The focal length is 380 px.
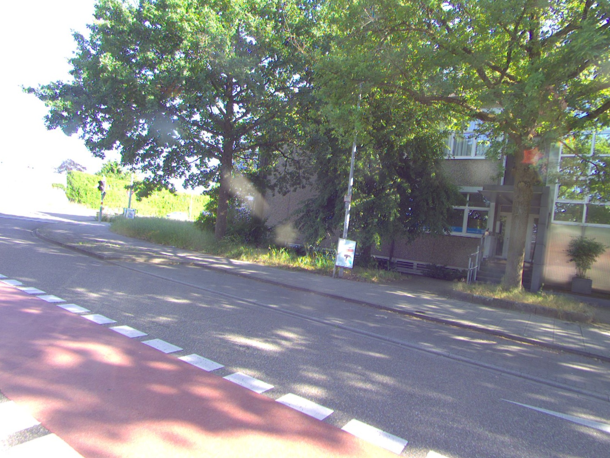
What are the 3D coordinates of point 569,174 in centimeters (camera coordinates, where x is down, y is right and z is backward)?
(-194, 991, -1349)

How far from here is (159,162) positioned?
18.2 metres

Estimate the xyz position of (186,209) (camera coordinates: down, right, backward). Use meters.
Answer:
(-3.96, -24.78, -81.44)

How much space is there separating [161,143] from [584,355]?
1625 centimetres

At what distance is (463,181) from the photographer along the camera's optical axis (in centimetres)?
1852

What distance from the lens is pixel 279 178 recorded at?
25.4 meters

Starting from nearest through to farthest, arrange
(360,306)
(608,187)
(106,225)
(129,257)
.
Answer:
(360,306), (129,257), (608,187), (106,225)

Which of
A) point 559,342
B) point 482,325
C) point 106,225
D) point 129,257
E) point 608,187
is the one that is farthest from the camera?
point 106,225

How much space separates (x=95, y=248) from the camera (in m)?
13.1

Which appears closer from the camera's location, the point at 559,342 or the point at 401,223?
the point at 559,342

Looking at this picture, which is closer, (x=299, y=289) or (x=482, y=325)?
(x=482, y=325)

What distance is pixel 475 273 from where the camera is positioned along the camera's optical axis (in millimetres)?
14841

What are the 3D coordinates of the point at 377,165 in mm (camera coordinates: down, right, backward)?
(-2280, 2740, -14051)

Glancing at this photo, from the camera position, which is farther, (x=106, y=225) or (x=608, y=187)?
(x=106, y=225)

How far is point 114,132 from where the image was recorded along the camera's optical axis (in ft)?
50.9

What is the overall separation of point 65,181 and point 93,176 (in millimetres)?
4005

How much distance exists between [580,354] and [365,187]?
9042 mm

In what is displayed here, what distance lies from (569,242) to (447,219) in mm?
5431

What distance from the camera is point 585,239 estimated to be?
13.6 m

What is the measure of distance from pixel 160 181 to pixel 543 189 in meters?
17.3

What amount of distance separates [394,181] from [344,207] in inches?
85.3

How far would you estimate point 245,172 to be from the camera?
22.2m

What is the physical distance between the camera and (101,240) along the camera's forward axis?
630 inches
